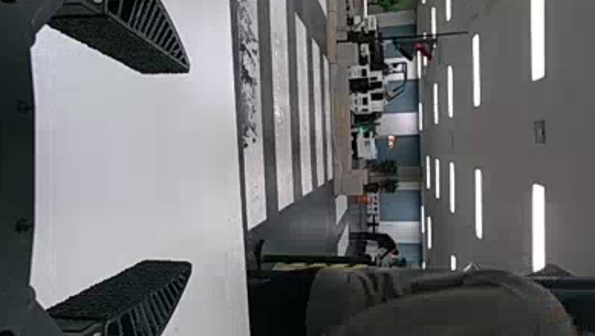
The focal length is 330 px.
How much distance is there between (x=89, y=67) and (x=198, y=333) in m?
0.37

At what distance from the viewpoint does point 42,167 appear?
273 mm

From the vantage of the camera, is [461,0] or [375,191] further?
[375,191]

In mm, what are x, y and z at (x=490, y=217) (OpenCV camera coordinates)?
(3152, 814, 5270)

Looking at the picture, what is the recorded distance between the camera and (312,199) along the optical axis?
469.9cm

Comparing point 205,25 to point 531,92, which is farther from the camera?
point 531,92

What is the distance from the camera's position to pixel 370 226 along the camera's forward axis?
453.15 inches

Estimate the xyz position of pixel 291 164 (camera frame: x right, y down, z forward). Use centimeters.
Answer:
(-6.3, -4.3, 369.3)

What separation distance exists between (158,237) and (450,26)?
8.86 metres

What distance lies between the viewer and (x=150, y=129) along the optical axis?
1.296 ft

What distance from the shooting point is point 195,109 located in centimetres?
48.6

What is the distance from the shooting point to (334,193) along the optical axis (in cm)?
656.4

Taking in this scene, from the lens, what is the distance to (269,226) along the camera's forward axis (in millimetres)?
2954

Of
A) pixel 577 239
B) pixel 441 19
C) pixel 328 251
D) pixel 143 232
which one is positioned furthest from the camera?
pixel 441 19

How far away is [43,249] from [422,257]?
11.80 meters

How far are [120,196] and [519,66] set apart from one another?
191.89 inches

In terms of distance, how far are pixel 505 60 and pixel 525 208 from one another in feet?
6.81

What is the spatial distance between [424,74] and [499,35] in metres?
5.38

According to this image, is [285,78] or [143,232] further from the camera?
[285,78]

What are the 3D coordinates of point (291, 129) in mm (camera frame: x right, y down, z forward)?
(-64, -437, 3726)

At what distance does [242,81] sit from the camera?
2.46 meters

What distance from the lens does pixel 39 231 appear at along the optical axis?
0.27 meters

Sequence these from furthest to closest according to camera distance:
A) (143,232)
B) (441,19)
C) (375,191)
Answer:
(375,191)
(441,19)
(143,232)
